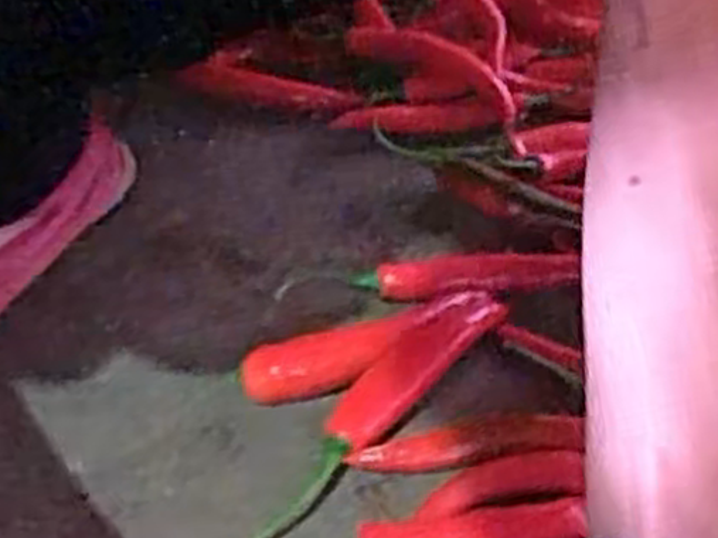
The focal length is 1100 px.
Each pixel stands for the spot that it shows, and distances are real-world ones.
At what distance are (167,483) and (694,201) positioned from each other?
24.1cm

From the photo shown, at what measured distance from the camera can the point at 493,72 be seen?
2.046 feet

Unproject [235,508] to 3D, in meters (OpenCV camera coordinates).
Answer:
(-0.046, 0.094, 0.447)

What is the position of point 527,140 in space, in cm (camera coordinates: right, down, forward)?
(9.2, -7.0, 59.4)

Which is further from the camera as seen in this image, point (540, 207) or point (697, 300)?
point (540, 207)

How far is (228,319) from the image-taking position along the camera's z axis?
525 mm

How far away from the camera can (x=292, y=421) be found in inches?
18.89

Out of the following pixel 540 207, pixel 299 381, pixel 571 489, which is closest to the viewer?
pixel 571 489

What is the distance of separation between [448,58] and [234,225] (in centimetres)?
16.2

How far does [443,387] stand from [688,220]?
179 mm

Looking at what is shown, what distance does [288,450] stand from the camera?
0.467 m

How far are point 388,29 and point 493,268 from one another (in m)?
0.196

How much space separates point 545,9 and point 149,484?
14.84 inches

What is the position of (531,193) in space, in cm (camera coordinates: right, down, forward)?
(9.0, -3.9, 56.6)

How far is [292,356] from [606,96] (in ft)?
0.617

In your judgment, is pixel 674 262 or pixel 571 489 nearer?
pixel 674 262

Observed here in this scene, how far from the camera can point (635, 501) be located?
31.2 centimetres

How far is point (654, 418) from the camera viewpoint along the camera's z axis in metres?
0.319

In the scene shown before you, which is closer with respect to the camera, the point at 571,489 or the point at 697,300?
the point at 697,300

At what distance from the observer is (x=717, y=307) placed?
32.7 centimetres

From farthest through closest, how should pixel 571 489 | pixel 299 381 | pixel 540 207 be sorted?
pixel 540 207
pixel 299 381
pixel 571 489

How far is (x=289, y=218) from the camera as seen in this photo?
0.574 m

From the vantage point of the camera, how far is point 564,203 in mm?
558
